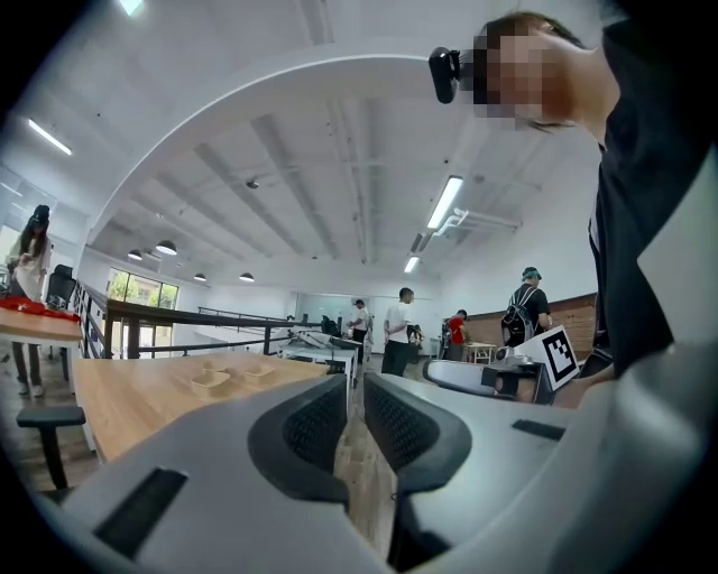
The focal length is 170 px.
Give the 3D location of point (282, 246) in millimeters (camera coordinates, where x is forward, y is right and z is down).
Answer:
(5723, -2714, -1593)

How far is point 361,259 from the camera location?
604.6cm

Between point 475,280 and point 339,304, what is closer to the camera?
point 475,280

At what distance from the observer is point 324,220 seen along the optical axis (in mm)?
4264

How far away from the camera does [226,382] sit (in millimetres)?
544

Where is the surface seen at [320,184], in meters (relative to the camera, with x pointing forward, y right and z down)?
(3.018, -0.741, -2.106)

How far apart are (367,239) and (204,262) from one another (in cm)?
698.6

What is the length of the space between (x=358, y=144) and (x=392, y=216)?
6.540 feet

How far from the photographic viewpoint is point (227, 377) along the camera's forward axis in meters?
0.573

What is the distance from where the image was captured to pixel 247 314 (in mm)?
5918

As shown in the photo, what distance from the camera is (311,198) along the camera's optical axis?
3474 mm

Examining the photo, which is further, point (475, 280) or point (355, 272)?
point (355, 272)

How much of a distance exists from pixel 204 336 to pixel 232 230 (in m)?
4.474

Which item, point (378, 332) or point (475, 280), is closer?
point (475, 280)

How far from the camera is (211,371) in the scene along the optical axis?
1.860ft

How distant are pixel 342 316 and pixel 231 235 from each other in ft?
15.603

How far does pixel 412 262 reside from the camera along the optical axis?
4618mm
